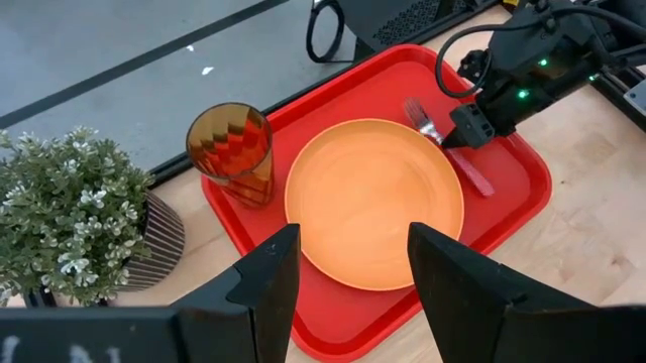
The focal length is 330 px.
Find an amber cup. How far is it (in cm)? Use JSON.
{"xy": [229, 131], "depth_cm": 38.9}
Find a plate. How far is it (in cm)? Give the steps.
Position in the image: (373, 182)
Opposite edges: (312, 262), (430, 141)
Span in the image = sqrt((430 - 312)^2 + (262 - 141)^2) = 169 px
Physical span ≈ 24.8 cm
Depth = focal length * physical span / span in the image = 330 * 24.8 / 169 = 48.4 cm
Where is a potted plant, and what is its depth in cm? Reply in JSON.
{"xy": [93, 232], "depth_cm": 27.0}
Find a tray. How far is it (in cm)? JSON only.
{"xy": [346, 318], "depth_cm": 42.6}
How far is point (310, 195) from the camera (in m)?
0.471
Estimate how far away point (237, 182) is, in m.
0.354
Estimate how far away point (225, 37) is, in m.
1.601
